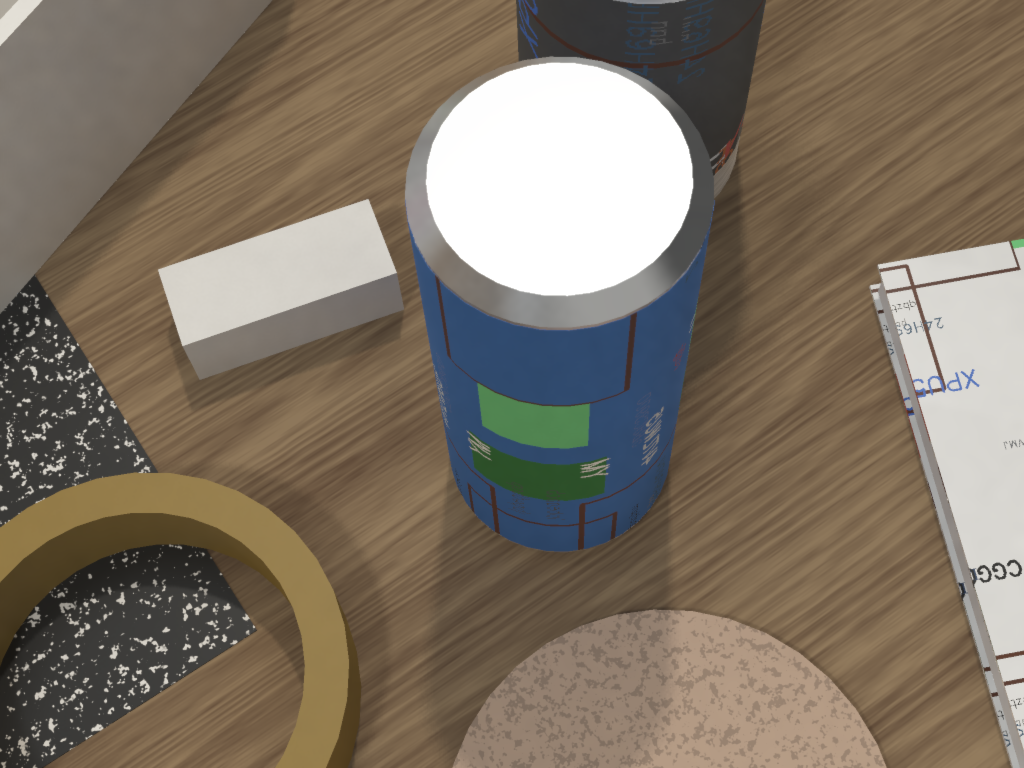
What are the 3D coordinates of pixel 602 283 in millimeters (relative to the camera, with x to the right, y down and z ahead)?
(15, -16, 274)

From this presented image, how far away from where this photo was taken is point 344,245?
0.406 m

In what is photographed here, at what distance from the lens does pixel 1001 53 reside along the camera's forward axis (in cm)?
44.6

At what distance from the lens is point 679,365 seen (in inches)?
12.75

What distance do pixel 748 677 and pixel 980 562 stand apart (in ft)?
0.193

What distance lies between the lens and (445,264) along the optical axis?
0.915 feet

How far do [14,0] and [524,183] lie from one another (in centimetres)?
23.5

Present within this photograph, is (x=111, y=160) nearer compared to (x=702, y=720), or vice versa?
(x=702, y=720)

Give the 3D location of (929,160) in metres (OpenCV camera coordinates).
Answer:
(0.109, -0.058, 0.434)

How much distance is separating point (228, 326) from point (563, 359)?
0.135 metres

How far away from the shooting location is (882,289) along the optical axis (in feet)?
1.360

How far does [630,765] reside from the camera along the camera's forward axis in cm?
37.2

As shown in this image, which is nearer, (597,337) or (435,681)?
(597,337)

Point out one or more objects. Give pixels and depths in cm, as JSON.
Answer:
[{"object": "block", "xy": [282, 289], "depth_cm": 40.2}]

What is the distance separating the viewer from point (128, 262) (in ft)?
1.408

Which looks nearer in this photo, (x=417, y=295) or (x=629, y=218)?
(x=629, y=218)

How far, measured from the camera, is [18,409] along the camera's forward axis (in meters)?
0.414

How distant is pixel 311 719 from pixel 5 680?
80 millimetres
